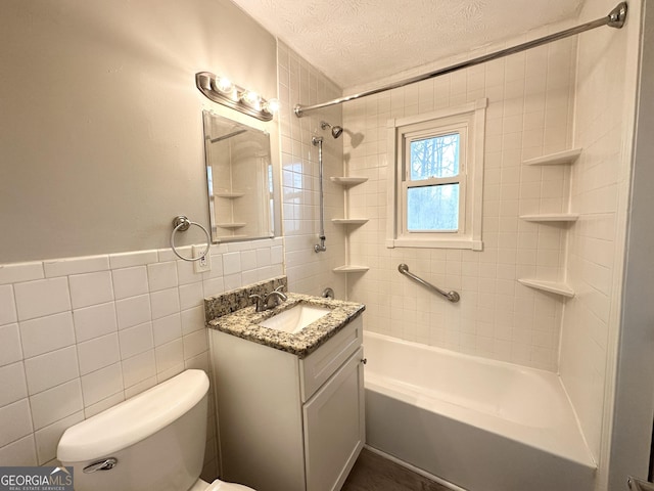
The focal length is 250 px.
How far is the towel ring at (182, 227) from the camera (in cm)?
105.9
